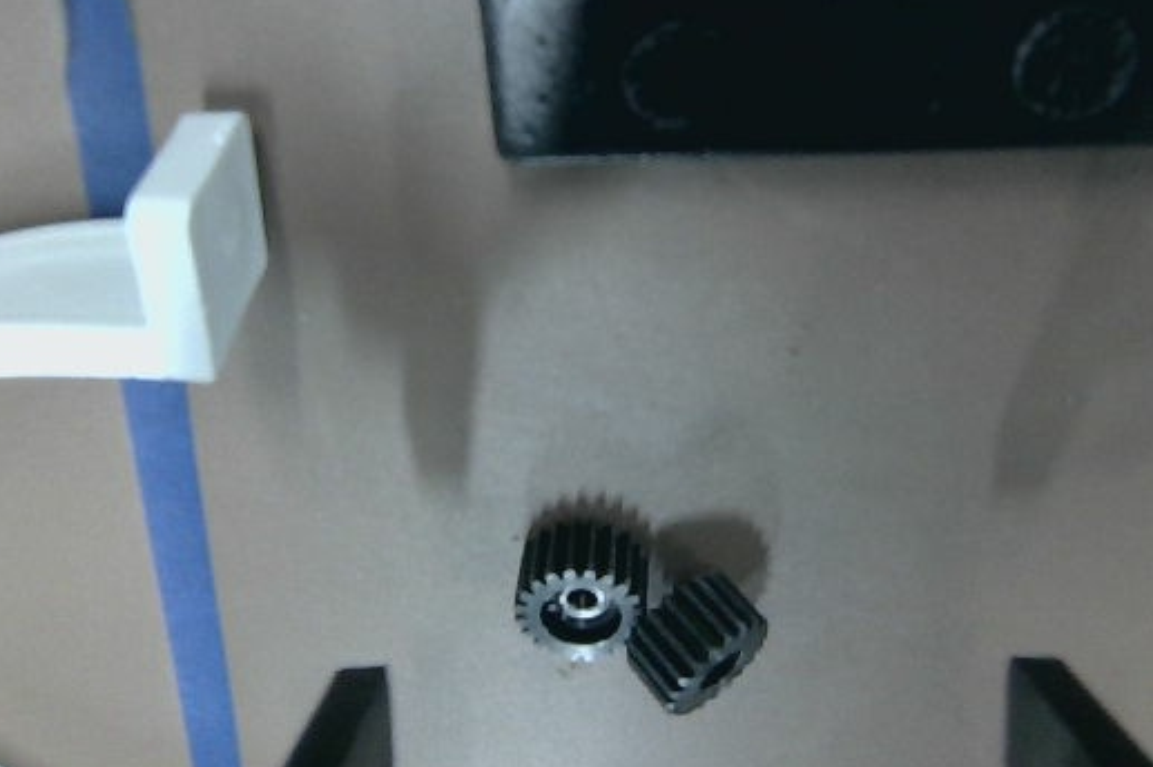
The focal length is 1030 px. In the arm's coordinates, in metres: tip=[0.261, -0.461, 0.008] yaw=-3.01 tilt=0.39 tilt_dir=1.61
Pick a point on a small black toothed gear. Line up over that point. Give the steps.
Small black toothed gear: pixel (587, 600)
Spot straight below the gripper: (692, 673)
Gap right in the image ~ -0.017 m
Gap up in the image ~ 0.006 m
Image right, in the arm's axes = (cos(yaw), sin(yaw)) = (cos(-3.01), sin(-3.01)) = (-0.991, -0.131)
Image up, in the arm's axes = (-sin(yaw), cos(yaw)) = (0.131, -0.991)
Move = gap right * image right + gap up * image up = -0.017 * (-0.991, -0.131) + 0.006 * (0.131, -0.991) = (0.018, -0.004) m
Target = tip + move = (0.261, -0.461) + (0.018, -0.004) = (0.279, -0.465) m
Distance to move = sqrt(0.018**2 + (-0.004)**2) = 0.018 m
Lined up already (within 0.02 m)? 0.018 < 0.02, so yes
